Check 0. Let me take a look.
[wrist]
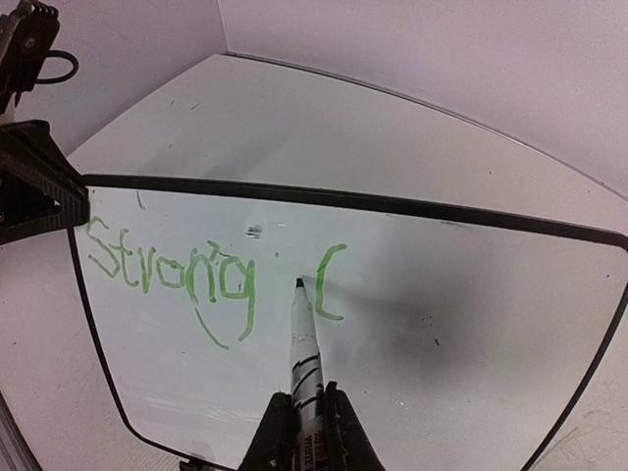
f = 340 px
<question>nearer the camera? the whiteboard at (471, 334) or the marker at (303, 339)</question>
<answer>the marker</answer>
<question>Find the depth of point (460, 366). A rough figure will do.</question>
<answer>6 in</answer>
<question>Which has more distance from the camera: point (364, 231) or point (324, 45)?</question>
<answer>point (324, 45)</answer>
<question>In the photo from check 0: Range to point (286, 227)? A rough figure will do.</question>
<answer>5 in</answer>
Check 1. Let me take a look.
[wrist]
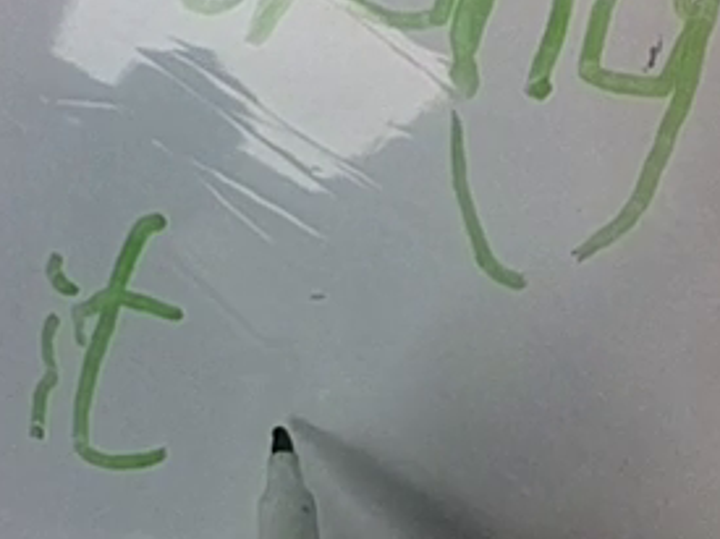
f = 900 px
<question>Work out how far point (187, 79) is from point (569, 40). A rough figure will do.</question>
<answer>2 in</answer>
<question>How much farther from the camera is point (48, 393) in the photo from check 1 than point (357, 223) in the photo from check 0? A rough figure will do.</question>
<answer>1 in</answer>
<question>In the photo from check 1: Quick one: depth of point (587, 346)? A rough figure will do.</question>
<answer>5 in</answer>
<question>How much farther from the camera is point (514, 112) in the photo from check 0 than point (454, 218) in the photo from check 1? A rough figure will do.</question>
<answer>12 in</answer>
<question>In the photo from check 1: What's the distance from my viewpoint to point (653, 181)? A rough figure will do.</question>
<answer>5 in</answer>
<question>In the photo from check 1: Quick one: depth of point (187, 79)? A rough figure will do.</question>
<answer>5 in</answer>
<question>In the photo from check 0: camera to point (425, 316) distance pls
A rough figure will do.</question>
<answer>5 in</answer>
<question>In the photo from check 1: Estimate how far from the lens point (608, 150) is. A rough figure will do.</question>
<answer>5 in</answer>
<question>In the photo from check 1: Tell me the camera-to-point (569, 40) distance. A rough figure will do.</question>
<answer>5 in</answer>
